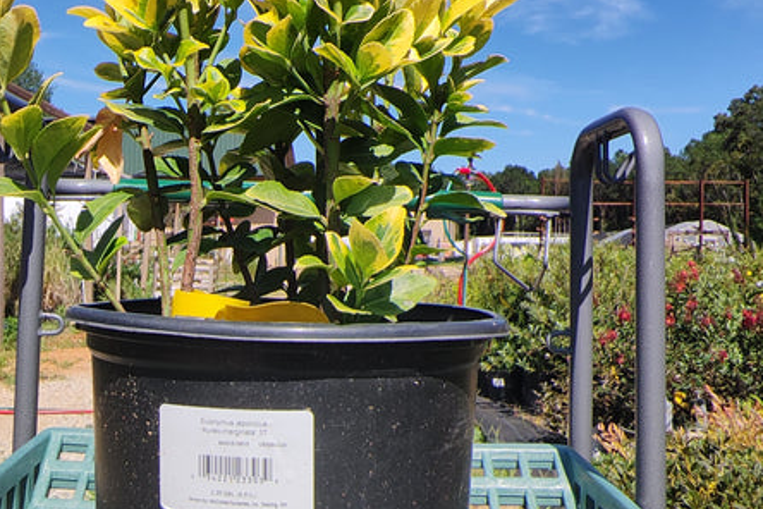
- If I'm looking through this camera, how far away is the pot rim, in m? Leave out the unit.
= 0.540
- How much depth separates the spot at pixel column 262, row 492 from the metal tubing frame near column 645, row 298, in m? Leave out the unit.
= 0.244
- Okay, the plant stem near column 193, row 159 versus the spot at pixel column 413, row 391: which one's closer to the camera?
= spot at pixel column 413, row 391
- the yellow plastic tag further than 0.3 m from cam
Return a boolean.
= true
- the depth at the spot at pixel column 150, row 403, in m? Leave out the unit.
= 0.584
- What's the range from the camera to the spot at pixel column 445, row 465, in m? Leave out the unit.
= 0.600
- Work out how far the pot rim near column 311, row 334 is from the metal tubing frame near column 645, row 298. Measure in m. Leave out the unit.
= 0.371
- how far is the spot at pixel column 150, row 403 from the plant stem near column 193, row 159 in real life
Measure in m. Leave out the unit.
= 0.161
